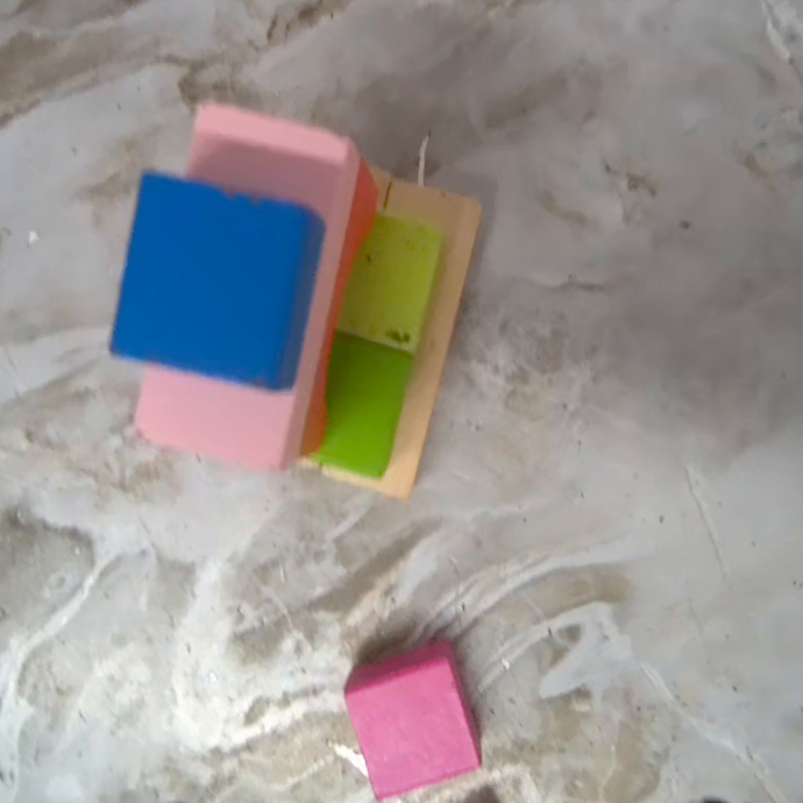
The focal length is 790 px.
Q: Estimate depth: the magenta cube seen at (x=414, y=717). Report lengths in centimeters.
A: 20.8 centimetres.
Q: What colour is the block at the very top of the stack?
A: The block at the top of the stack is blue.
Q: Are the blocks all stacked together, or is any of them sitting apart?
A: Most are stacked together, but one sits apart on its own.
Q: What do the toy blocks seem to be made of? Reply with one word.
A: Wood
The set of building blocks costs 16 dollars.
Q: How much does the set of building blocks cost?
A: The set of building blocks costs 16 dollars.
Q: The magenta cube seen at (x=414, y=717) width (centimeters)?
A: 3.1 centimetres.
